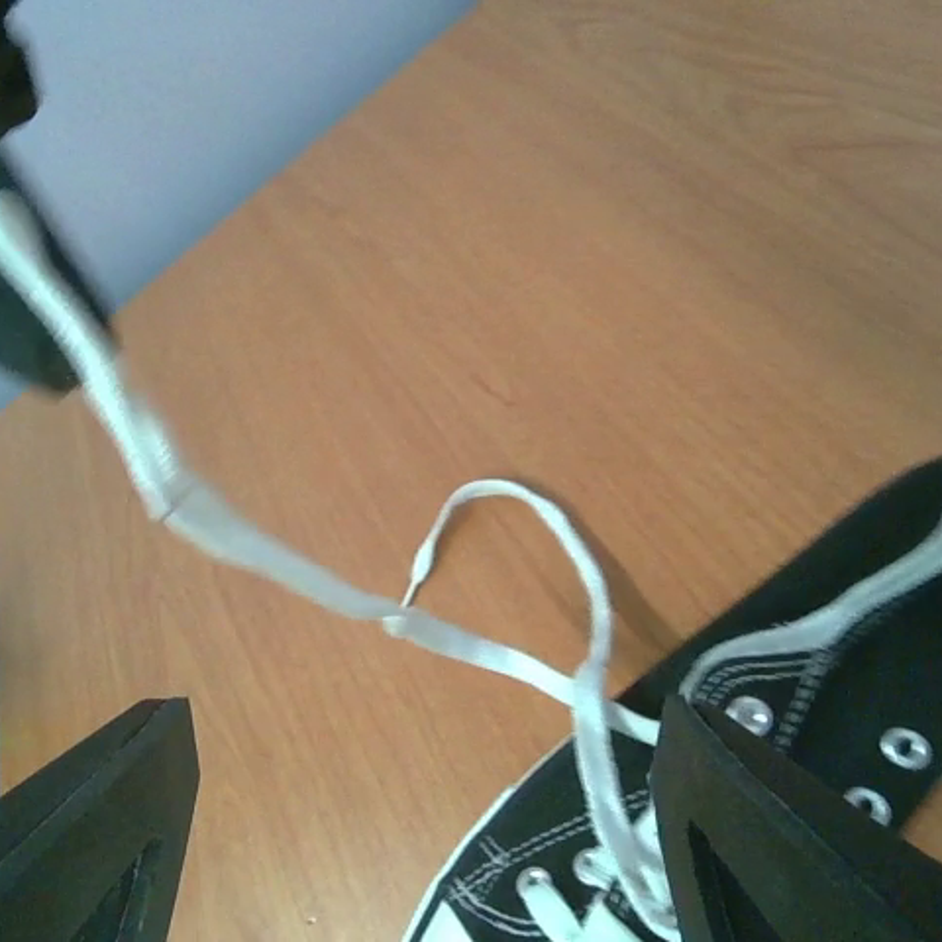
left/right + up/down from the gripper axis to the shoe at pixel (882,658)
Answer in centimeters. Aligning the claw with the shoe at pixel (882,658) in the gripper's own frame takes 11.5 cm right and 5.4 cm down.
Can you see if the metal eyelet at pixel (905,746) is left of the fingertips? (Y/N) N
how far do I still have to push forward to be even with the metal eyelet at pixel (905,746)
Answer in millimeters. 67 mm forward.
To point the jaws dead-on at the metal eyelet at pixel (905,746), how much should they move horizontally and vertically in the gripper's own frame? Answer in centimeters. It's 11.5 cm right and 6.7 cm down in the gripper's frame.
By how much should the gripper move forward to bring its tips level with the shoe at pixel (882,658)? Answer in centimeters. Approximately 8.2 cm.
